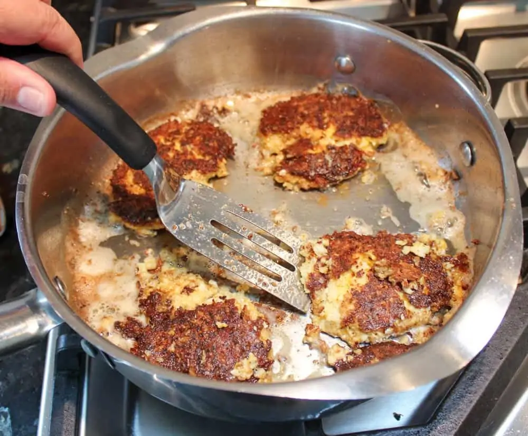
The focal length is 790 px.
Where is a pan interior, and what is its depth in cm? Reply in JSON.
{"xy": [281, 73], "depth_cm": 51.0}
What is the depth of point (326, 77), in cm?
50.7
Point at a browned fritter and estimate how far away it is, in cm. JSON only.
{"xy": [381, 284], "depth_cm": 43.3}
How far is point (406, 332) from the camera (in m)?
0.43
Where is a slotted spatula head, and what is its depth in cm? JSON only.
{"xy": [229, 234], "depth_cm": 45.1}
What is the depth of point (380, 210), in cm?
47.7
